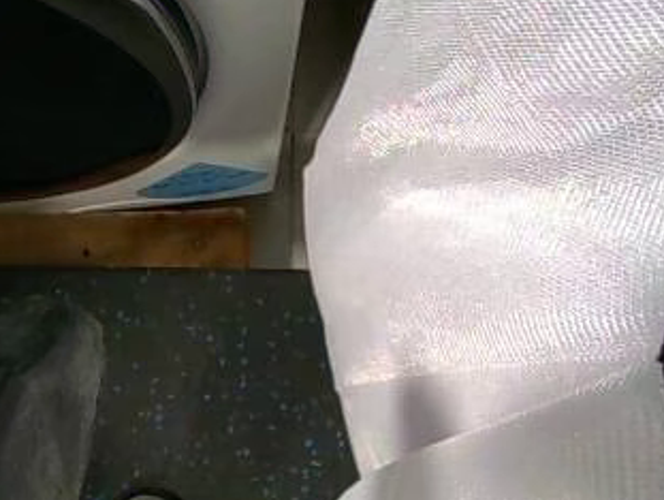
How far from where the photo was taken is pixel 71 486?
0.082 metres

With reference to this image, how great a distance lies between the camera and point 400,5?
23.2 centimetres

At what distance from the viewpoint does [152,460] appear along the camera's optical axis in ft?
2.061

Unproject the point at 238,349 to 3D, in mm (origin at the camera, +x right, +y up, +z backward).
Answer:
(-71, -75, -646)

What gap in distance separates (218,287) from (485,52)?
18.44 inches

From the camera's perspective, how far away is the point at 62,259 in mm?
698

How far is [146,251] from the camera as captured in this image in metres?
0.705

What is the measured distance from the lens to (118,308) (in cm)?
64.2

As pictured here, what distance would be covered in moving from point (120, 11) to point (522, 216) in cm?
15.7

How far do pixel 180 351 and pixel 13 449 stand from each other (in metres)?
0.584

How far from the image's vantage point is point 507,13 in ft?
0.614

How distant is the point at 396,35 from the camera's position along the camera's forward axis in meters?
0.242

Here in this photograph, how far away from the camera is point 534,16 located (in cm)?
17.7

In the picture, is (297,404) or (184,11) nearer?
(184,11)

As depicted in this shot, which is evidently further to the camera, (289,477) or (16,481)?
(289,477)

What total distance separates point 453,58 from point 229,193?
488 mm

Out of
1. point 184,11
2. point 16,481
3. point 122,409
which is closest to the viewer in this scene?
point 16,481

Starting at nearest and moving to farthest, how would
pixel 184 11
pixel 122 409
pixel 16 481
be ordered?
pixel 16 481
pixel 184 11
pixel 122 409

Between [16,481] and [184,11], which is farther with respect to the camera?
[184,11]

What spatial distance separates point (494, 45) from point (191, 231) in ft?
1.759

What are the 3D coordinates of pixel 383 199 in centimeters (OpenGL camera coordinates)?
(1.7, 1.7, -28.8)

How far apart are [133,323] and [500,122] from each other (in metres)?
0.478

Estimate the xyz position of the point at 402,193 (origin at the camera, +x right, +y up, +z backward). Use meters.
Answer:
(0.022, 0.018, -0.275)
